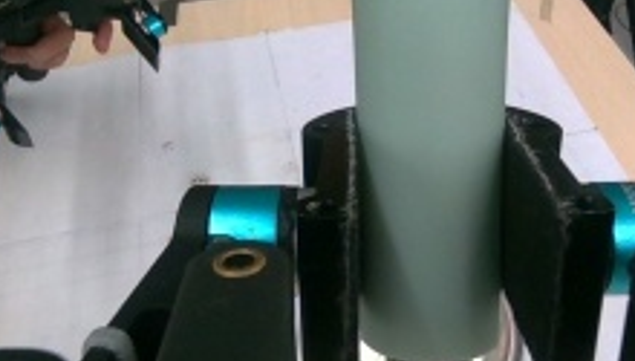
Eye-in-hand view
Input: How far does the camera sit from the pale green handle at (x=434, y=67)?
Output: The image puts the pale green handle at (x=434, y=67) at a depth of 0.085 m.
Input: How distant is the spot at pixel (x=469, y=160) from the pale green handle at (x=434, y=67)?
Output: The pale green handle at (x=434, y=67) and the spot at pixel (x=469, y=160) are 0.015 m apart.
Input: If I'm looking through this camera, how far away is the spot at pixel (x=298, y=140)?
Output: The estimated depth of the spot at pixel (x=298, y=140) from the camera is 0.531 m.
